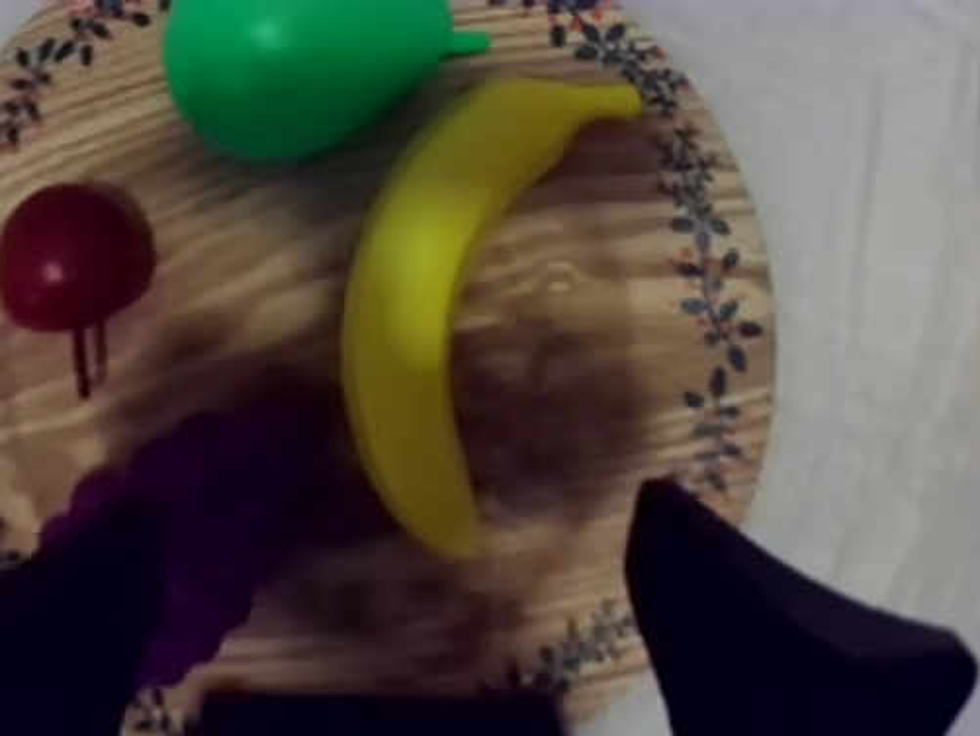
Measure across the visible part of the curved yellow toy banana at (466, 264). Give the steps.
Physical size ≈ 12.5 cm
Endpoints: (381, 496), (535, 81)
Apparent size = sqrt((535 - 381)^2 + (496 - 81)^2) = 443 px
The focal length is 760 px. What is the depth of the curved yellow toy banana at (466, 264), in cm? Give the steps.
Depth = focal length * physical size / apparent size = 760 * 12.5 / 443 = 21.4 cm
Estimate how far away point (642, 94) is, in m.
0.22
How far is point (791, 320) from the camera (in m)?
0.23
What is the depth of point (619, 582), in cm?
23.2
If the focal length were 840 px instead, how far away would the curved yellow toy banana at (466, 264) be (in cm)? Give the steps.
Depth = focal length * physical size / apparent size = 840 * 12.5 / 443 = 23.7 cm
